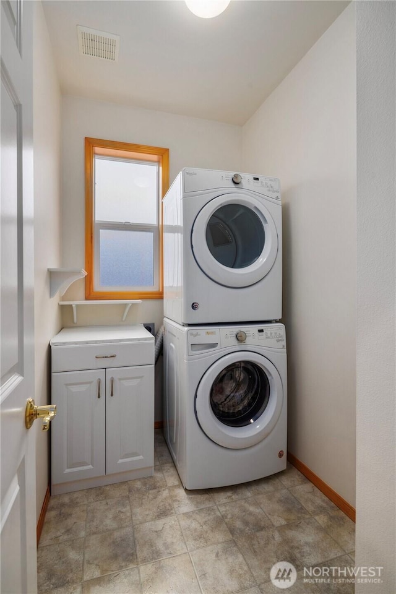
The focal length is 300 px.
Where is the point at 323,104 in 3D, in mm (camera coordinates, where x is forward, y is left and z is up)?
(1730, -726, 1117)

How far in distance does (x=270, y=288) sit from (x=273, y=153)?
1.09 metres

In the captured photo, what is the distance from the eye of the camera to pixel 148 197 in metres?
2.58

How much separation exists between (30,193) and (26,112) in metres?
0.18

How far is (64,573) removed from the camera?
48.5 inches

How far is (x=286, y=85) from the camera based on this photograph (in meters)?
2.08

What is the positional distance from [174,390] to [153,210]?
5.00ft

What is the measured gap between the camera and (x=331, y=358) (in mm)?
1688

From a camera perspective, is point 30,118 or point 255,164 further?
point 255,164

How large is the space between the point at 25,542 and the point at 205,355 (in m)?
1.12

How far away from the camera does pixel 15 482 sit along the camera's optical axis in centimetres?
61

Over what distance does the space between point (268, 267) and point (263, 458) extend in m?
1.15

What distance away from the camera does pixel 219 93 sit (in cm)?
227

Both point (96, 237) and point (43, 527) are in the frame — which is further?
point (96, 237)

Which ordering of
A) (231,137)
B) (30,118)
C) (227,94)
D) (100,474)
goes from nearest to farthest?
1. (30,118)
2. (100,474)
3. (227,94)
4. (231,137)

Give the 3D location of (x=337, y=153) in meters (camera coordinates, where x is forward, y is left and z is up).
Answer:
(1.63, -0.76, 0.79)

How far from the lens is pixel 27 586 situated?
26.5 inches

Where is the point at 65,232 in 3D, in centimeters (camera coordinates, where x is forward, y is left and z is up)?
(231, 103, 50)

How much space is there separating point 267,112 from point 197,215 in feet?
4.15

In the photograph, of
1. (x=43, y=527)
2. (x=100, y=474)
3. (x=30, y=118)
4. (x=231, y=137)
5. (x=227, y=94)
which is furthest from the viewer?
(x=231, y=137)

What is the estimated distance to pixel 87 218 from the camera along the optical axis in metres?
2.35

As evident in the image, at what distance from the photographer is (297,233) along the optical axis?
77.9 inches
